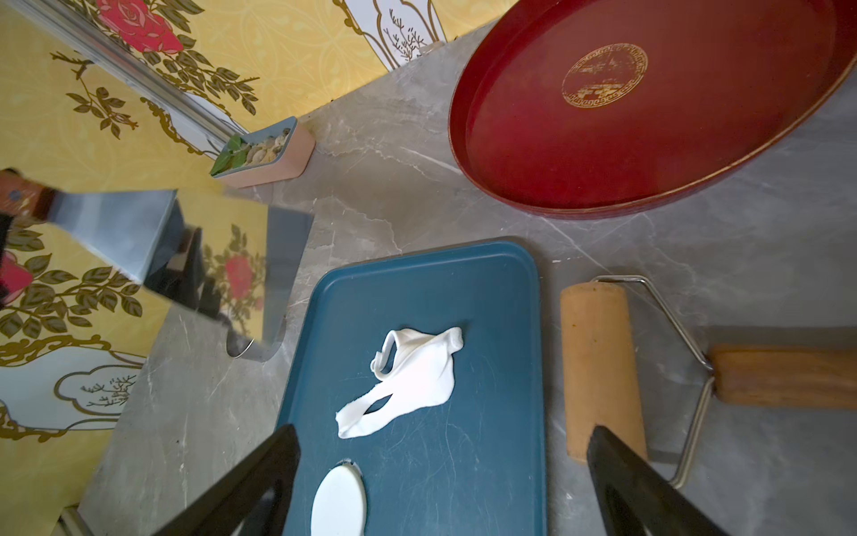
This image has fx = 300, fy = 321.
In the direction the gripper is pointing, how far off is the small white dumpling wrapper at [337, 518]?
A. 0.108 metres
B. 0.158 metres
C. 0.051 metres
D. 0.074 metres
D.
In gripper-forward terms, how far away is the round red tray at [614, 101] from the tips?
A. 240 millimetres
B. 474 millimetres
A.
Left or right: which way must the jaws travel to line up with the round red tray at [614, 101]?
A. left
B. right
B.
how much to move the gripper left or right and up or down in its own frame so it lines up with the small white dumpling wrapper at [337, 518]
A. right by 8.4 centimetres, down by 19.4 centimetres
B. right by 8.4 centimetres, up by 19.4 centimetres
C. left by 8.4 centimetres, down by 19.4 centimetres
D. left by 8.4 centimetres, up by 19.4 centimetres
C.
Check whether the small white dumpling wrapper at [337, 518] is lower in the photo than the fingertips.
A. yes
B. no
A.
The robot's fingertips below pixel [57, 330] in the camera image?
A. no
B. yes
B.
